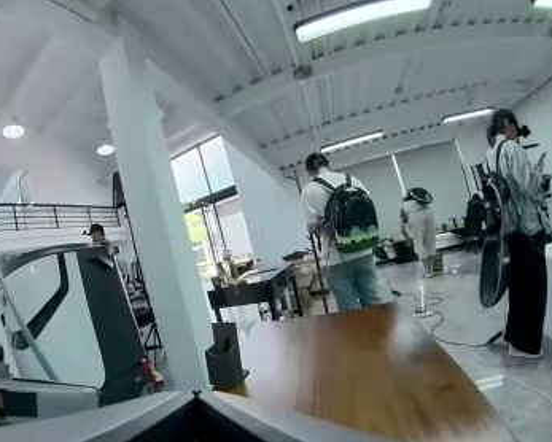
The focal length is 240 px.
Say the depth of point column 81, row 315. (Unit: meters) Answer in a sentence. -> The depth of point column 81, row 315 is 0.859 meters.
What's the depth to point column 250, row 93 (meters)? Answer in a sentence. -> From the lens, point column 250, row 93 is about 2.674 meters away.
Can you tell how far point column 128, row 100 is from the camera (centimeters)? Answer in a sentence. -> From where the picture was taken, point column 128, row 100 is about 117.5 centimeters away.
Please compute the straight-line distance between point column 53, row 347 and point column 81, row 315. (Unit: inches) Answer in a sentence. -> The distance separating point column 53, row 347 and point column 81, row 315 is roughly 8.6 inches.
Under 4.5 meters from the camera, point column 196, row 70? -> yes
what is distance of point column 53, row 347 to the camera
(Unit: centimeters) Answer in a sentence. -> From the viewpoint of this photo, point column 53, row 347 is 67.2 centimeters away.
